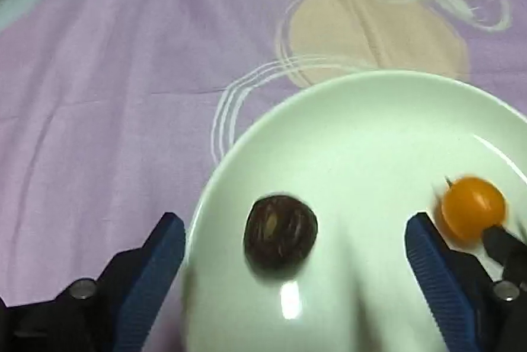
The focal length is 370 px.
Split the photo with one vertical cut so the orange @ [471, 215] and the dark purple fruit @ [280, 232] land in different parts: is the dark purple fruit @ [280, 232] in the left or right part?
left

Would the orange @ [471, 215] have to move leftward in the image to sit directly above or below the dark purple fruit @ [280, 232]?
yes

If someone blew on the big white plate @ [353, 113] from the side facing away from the middle of the photo, which way would it drift in the image, right or left?
left

Which side of centre, right or left, is the only one the part of the big white plate @ [353, 113] is absent from?
left

